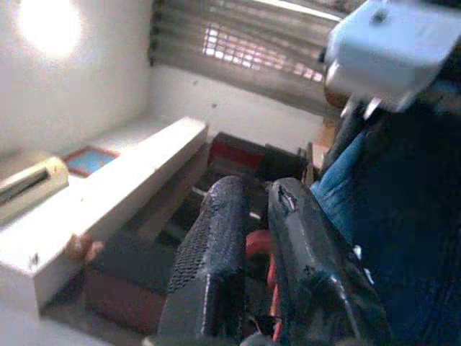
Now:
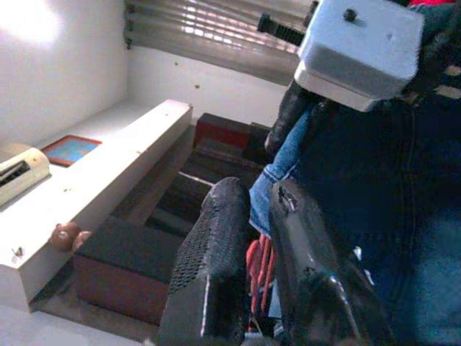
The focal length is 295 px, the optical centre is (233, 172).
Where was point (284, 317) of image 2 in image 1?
on the gripper
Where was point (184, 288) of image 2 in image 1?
on the gripper
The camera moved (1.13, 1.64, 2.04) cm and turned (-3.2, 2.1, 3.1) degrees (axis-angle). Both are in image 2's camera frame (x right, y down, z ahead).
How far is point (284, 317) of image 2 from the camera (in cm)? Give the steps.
Same point in image 1: it moves with the camera, so can't triangulate
Estimated depth ≈ 6.4 cm
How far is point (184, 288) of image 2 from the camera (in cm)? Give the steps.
Same point in image 1: it moves with the camera, so can't triangulate
Estimated depth ≈ 5.9 cm
